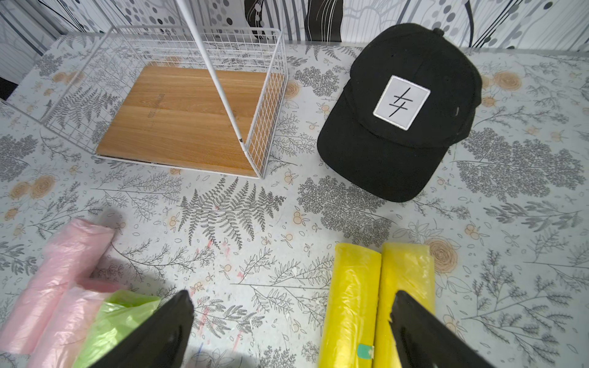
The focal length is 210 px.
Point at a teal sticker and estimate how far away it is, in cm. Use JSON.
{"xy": [365, 350], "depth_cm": 19.0}
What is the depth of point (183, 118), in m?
0.349
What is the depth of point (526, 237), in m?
0.248
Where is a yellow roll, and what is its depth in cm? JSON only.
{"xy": [350, 316], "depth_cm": 20.0}
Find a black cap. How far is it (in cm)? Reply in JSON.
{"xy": [387, 157], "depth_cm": 27.7}
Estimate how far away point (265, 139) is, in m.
0.313
